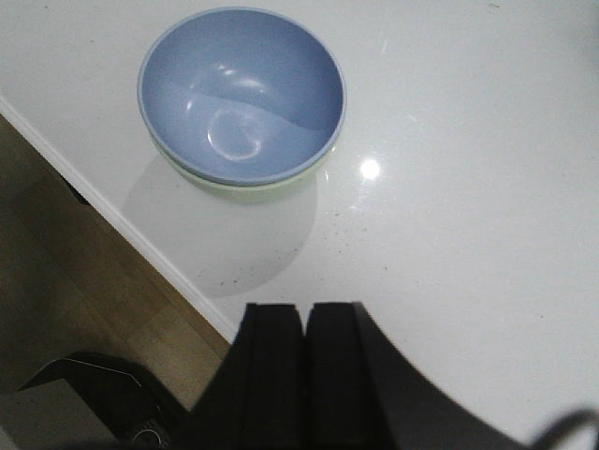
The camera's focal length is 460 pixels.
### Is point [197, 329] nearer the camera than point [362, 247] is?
No

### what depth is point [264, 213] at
Approx. 34.3 cm

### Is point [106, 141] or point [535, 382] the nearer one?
Point [535, 382]

